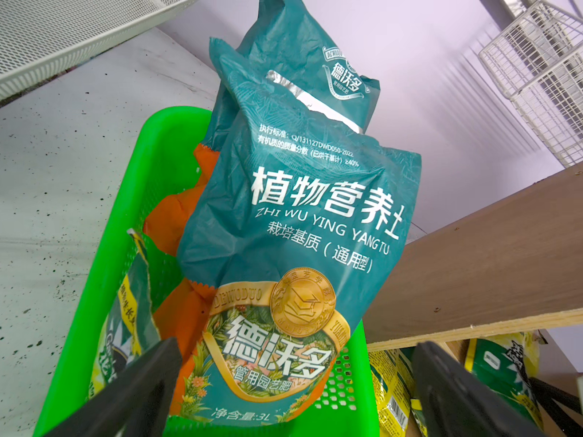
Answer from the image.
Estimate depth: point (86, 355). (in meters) Roughly 0.169 m from the viewpoint.
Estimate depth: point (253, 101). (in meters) Roughly 0.169 m from the viewpoint.
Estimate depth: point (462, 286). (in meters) Roughly 0.269 m from the viewpoint.
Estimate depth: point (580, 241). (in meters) Roughly 0.205 m from the viewpoint.
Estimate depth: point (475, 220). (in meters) Roughly 0.372 m from the viewpoint.
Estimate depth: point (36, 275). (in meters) Roughly 0.244 m from the viewpoint.
